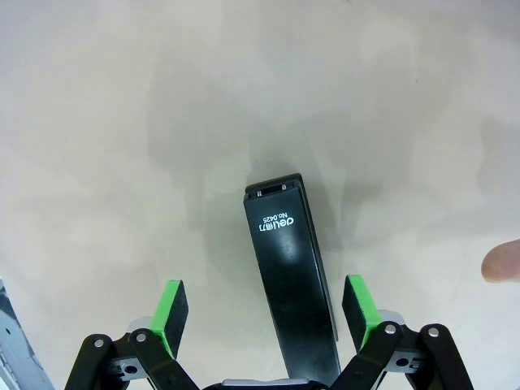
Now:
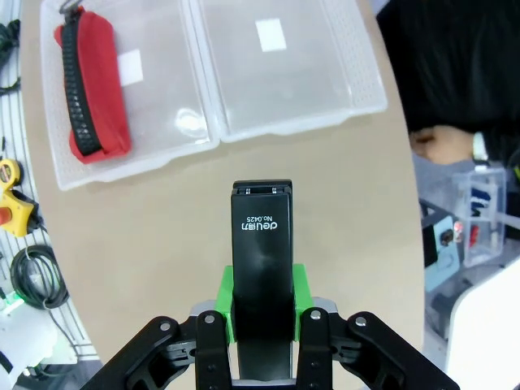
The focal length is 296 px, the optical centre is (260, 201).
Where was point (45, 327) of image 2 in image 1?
out of view
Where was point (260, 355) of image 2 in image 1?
moved
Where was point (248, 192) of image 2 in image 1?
moved
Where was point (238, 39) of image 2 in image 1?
out of view
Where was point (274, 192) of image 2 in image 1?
moved
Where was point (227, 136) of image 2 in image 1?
out of view
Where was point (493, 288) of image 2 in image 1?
out of view
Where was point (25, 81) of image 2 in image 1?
out of view
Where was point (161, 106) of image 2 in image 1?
out of view
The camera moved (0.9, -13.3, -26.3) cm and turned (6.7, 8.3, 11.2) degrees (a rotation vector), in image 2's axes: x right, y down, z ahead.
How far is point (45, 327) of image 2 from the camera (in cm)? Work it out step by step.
Same point in image 1: out of view, so can't triangulate
Depth ≈ 49.0 cm
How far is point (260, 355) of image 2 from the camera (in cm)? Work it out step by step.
Same point in image 1: it moved, so can't triangulate
Depth ≈ 12.7 cm
